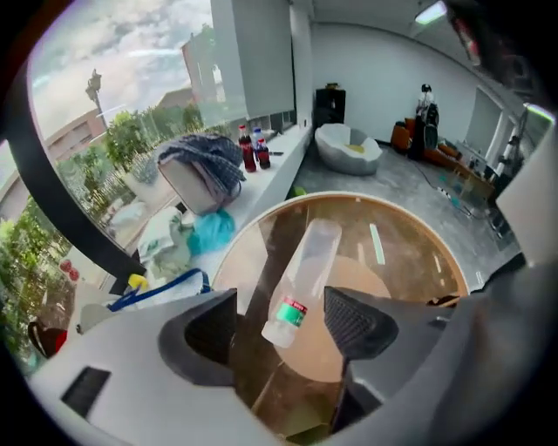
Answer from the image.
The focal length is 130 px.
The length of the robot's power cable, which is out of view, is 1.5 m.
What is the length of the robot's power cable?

The robot's power cable is 1.5 m long.

camera distance: the plastic bottle @ <300, 281> less than the point at <283, 105>? Yes or no?

yes

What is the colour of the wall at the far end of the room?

White

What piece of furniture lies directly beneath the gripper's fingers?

A round table

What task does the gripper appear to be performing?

Picking up a bottle

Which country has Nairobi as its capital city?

Kenya

